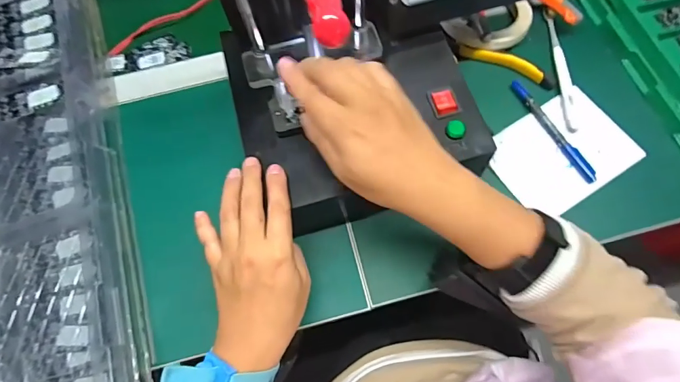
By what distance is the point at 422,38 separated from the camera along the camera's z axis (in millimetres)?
408

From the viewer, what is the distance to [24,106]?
452 mm

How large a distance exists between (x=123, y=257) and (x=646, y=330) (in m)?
0.435

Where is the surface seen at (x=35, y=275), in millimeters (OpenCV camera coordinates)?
(-280, 78, 381)

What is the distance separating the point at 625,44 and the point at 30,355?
677 mm

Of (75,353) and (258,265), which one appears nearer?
(258,265)

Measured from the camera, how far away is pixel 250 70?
1.133 feet

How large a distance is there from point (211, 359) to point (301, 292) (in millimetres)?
83

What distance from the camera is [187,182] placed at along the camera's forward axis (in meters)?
0.532

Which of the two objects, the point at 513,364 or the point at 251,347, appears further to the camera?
the point at 513,364

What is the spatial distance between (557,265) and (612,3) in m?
0.369

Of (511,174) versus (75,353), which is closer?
(75,353)

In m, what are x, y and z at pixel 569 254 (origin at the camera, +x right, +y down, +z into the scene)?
(0.167, 0.046, 0.284)

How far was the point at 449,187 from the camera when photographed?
28.0cm

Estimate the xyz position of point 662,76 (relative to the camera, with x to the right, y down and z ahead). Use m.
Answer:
(0.351, -0.124, 0.423)

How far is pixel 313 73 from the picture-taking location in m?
0.280

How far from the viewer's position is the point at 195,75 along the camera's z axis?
0.513 meters

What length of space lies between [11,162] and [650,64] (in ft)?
2.279

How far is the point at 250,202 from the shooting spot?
0.324m

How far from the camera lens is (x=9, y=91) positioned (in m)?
0.462

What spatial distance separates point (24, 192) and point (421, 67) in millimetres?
419

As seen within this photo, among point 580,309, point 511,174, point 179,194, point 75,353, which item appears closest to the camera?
point 580,309

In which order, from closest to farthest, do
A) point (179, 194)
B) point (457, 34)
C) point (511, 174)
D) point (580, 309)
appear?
point (580, 309)
point (511, 174)
point (457, 34)
point (179, 194)
